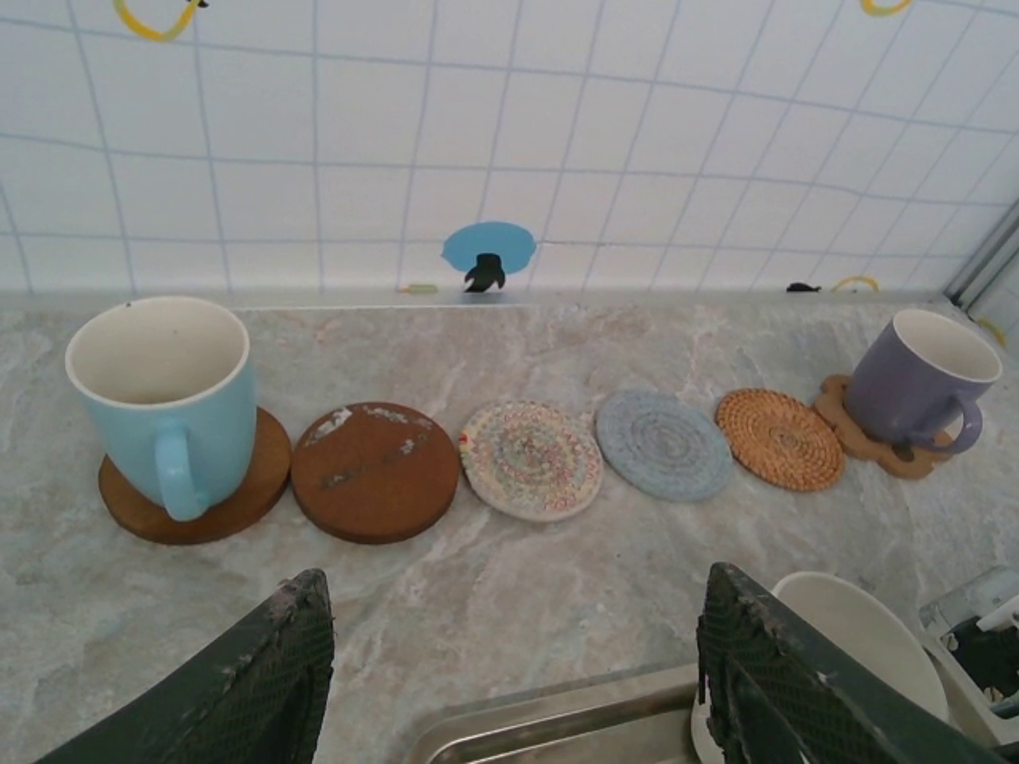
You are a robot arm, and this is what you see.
Is the dark brown coaster seen at (376, 468) too wide for fingers limited to a 30 cm opening? -> no
Horizontally in the image, is the orange woven coaster seen at (776, 436) on the left or the right of the dark brown coaster seen at (376, 468)? -> right
Someone wants to drag the grey-blue coaster seen at (656, 438) to the purple cup seen at (925, 373). Do they drag it right or left in the picture? -> right
Can you tell me if the blue cup seen at (161, 373) is too wide for a gripper that opens to 4 cm? -> yes
Hey, quick question: would the grey-blue coaster seen at (656, 438) be too wide for the gripper if the fingers open to 7 cm? -> yes
